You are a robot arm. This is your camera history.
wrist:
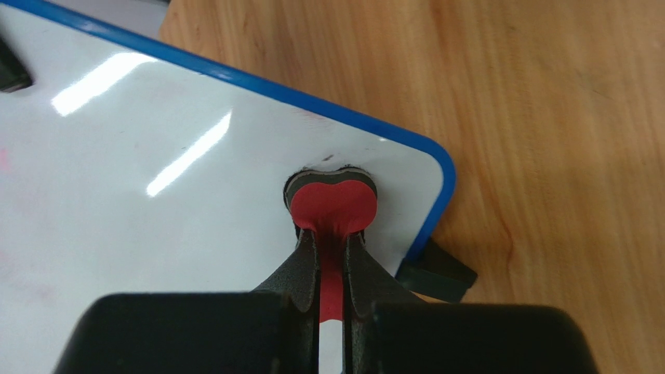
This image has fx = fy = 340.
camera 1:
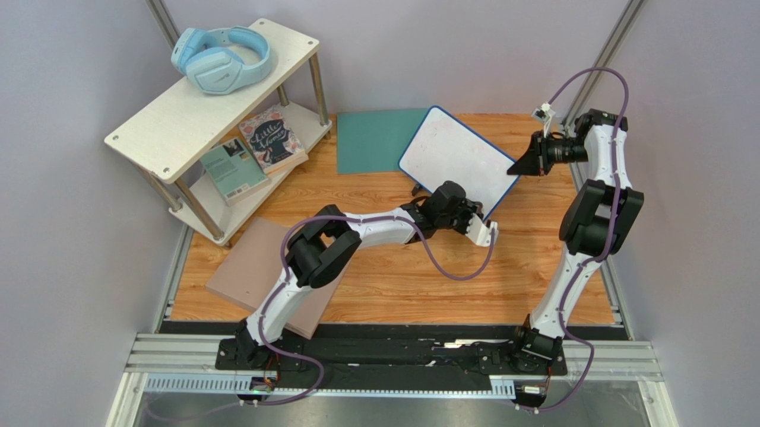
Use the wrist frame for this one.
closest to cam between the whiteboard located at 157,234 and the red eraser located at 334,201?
The red eraser
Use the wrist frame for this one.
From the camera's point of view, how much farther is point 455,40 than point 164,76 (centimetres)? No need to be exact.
About 3cm
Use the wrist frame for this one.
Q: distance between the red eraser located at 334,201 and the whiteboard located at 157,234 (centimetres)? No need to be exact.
About 8cm
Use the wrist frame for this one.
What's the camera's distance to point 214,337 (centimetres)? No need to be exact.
About 3cm
